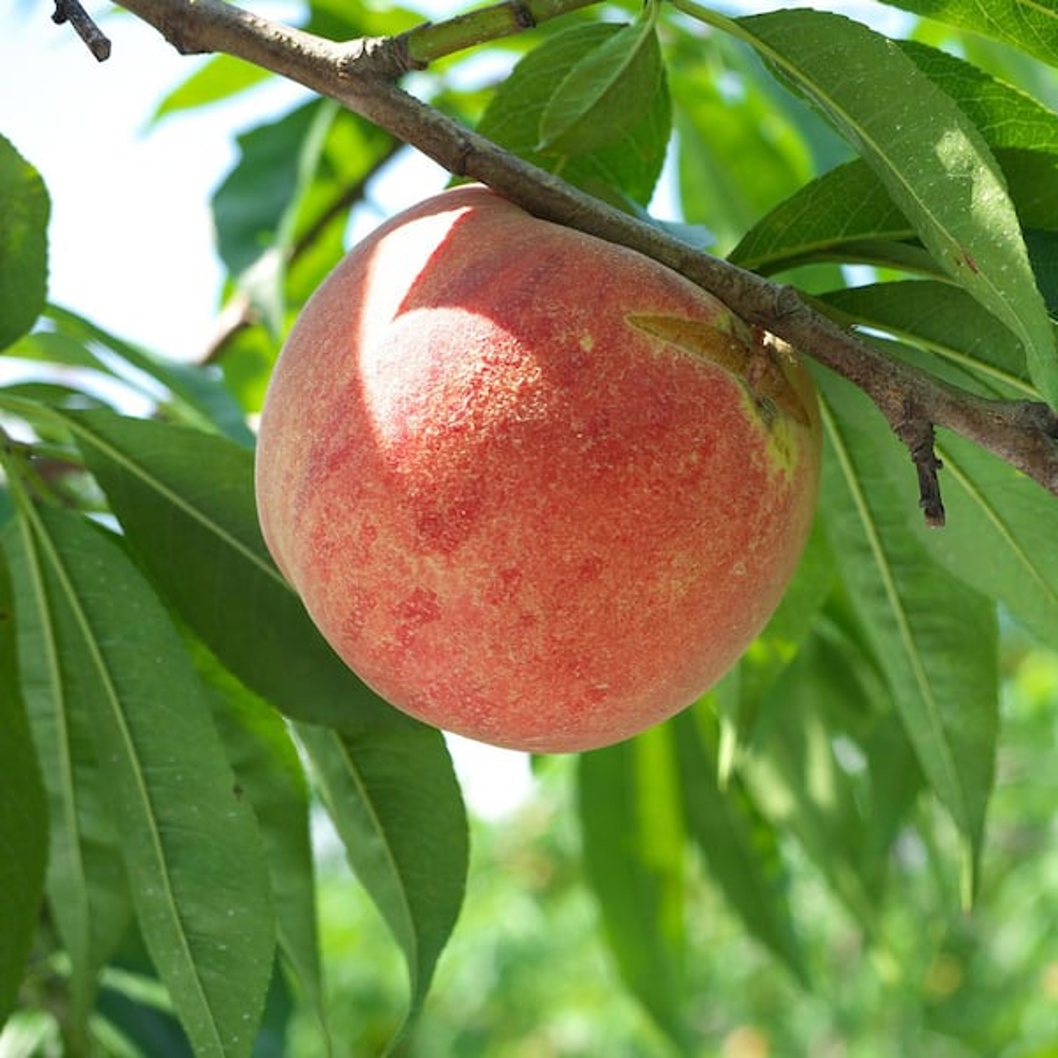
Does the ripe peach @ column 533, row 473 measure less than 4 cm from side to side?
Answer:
No.
